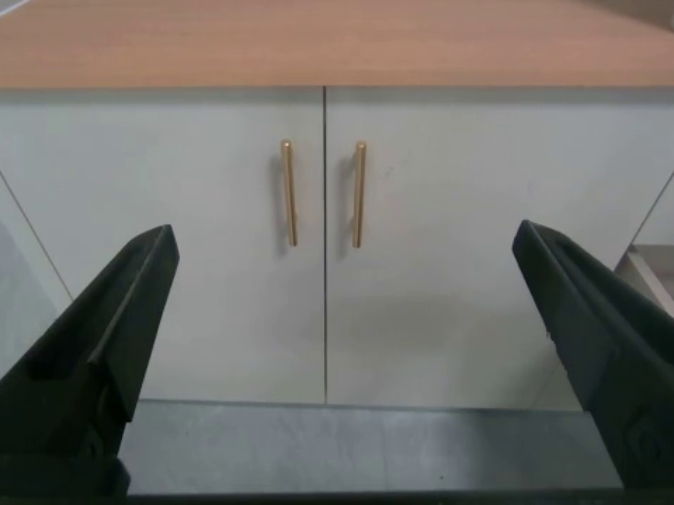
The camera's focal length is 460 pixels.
I'd like to know the distance between the cabinet doors at x=204, y=225 and the point at x=438, y=96. Give it in metres. No need to be exact. Answer in a sentence. The distance is about 0.35 meters.
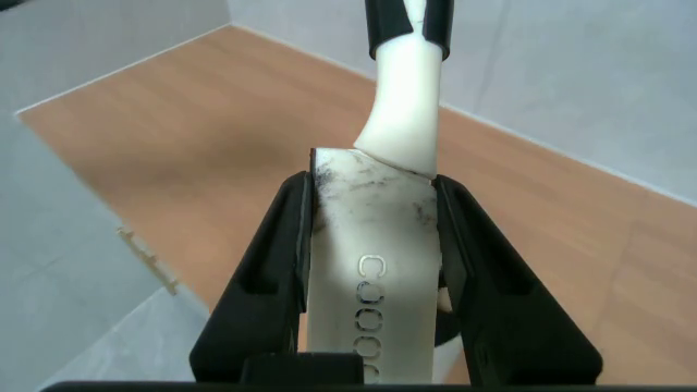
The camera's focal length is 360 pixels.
I'd like to know the distance between the point at x=24, y=191 and the point at x=485, y=95. Give it in metres. No need to be exact. Answer in a sentence. The distance is about 1.10 meters.
